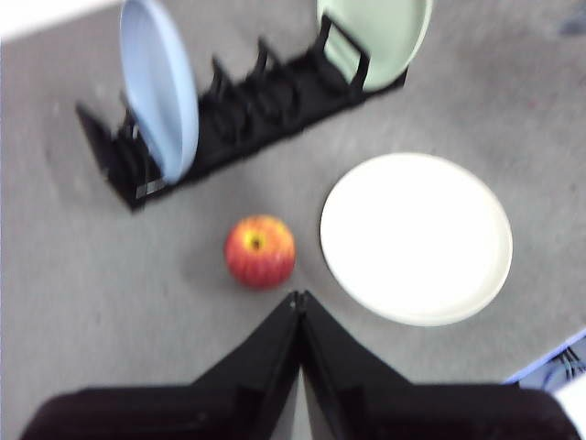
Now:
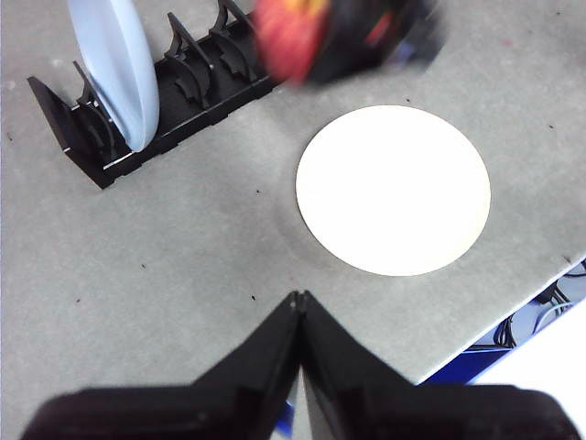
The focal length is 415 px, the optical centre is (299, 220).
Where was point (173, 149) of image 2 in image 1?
[204, 183]
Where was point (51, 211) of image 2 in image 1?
[82, 229]
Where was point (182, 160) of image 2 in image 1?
[212, 191]
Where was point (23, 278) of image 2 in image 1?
[47, 292]
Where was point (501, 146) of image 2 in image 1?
[523, 203]
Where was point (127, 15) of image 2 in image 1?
[181, 55]
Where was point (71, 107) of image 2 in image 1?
[111, 132]
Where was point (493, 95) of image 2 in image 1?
[517, 154]
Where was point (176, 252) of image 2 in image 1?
[198, 280]
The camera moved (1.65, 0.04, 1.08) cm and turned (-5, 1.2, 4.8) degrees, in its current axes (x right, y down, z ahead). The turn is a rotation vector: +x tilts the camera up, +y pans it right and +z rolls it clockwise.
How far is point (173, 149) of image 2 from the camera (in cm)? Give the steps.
Same point in image 1: (204, 183)
Lens distortion: small
Corrected for the turn = (204, 183) rotated by (5, -1.2, -4.8) degrees = (189, 154)
Disparity in x = 189 - 173 = 16 px
Pixels from centre = 189 - 299 = -110 px
Depth = (focal length * move right - pixels from centre * move ahead) / disparity = (415 * 1.65 - (-110) * 1.08) / 16 = (684.75 - (-118.8)) / 16 = 803.55 / 16 = 50.2 cm
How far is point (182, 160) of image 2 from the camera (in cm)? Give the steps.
Same point in image 1: (212, 191)
Lens distortion: small
Corrected for the turn = (212, 191) rotated by (5, -1.2, -4.8) degrees = (198, 162)
Disparity in x = 198 - 182 = 16 px
Pixels from centre = 198 - 299 = -101 px
Depth = (focal length * move right - pixels from centre * move ahead) / disparity = (415 * 1.65 - (-101) * 1.08) / 16 = (684.75 - (-109.08)) / 16 = 793.83 / 16 = 49.6 cm
